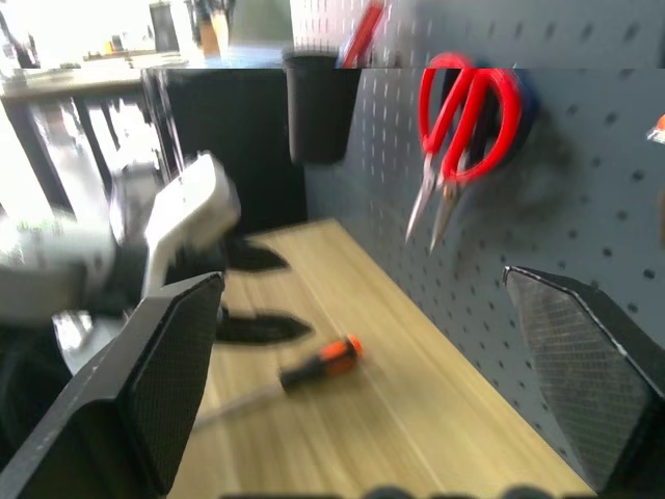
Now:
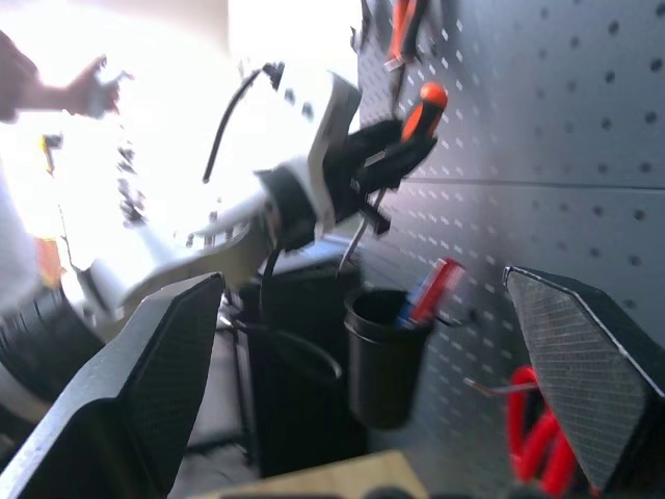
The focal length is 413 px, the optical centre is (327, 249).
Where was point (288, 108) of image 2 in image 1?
out of view
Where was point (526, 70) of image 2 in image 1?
out of view
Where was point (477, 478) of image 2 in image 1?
[399, 210]
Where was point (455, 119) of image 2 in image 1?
out of view
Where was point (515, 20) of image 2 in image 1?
out of view
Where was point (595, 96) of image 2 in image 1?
out of view
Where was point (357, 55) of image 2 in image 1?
out of view
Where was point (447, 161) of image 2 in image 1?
out of view
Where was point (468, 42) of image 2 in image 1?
out of view
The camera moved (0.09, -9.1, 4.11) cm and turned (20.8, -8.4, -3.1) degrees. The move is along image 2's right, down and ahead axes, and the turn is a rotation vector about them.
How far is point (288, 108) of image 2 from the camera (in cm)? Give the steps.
Match in image 1: out of view, so can't triangulate
Depth ≈ 21.9 cm
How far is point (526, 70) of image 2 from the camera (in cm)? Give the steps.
Match in image 1: out of view, so can't triangulate
Depth ≈ 27.4 cm
